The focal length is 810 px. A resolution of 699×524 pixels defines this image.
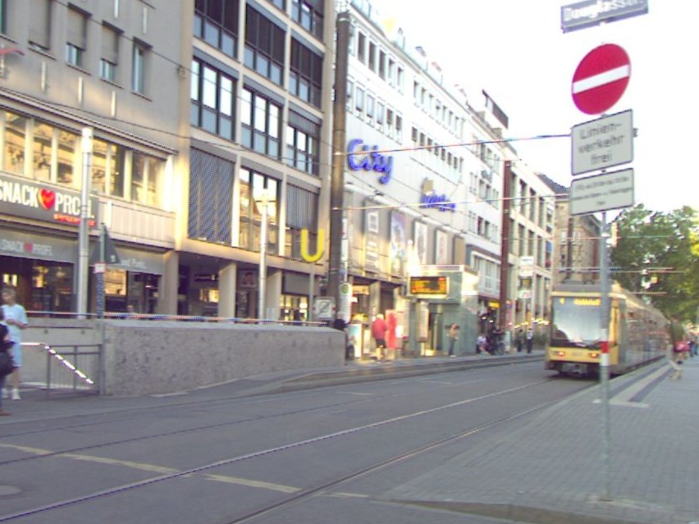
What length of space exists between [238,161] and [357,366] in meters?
14.0

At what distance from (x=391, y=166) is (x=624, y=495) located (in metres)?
47.2

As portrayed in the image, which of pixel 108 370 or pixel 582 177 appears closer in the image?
pixel 582 177

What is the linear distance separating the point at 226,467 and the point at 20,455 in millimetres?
2215

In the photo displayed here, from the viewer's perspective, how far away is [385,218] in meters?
51.9

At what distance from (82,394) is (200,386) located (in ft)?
10.4

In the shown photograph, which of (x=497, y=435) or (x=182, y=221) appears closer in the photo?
(x=497, y=435)

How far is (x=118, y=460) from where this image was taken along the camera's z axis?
7989 millimetres

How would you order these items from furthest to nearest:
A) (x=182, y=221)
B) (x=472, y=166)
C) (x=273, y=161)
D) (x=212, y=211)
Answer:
(x=472, y=166)
(x=273, y=161)
(x=212, y=211)
(x=182, y=221)

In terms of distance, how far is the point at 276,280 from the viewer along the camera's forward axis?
3815 centimetres

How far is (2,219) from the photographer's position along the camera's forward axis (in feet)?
72.8

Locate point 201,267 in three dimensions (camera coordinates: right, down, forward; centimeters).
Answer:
(-725, 25, 3903)

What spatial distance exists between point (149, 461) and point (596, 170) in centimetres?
492

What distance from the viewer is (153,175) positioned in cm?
2993

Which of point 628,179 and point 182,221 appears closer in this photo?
point 628,179

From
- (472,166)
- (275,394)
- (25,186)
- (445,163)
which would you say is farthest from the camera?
(472,166)

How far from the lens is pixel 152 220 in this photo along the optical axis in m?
28.6

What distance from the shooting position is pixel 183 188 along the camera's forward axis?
1184 inches

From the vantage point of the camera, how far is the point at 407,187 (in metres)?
56.6

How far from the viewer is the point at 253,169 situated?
36.4 metres

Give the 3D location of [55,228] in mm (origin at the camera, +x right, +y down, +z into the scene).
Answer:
(-9172, -1083, 24285)

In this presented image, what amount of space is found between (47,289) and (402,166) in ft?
102

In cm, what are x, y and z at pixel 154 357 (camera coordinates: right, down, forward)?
(-406, 189, 1641)
